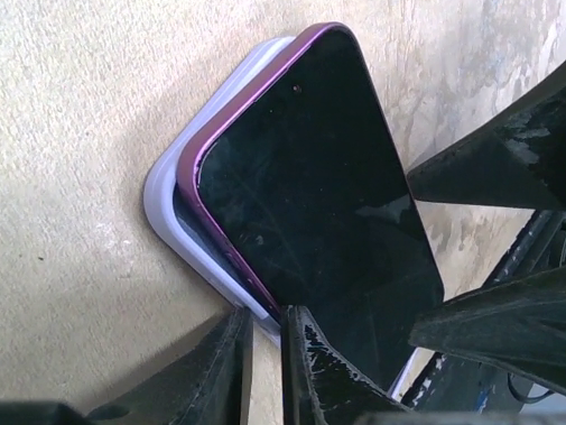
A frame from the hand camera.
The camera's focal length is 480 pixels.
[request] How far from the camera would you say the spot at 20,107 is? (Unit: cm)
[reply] Roughly 10.6 centimetres.
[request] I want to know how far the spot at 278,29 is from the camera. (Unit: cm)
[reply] Roughly 15.7 centimetres.
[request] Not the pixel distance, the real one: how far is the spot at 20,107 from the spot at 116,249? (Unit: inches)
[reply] Roughly 1.6 inches.
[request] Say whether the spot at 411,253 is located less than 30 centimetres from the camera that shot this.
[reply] Yes.
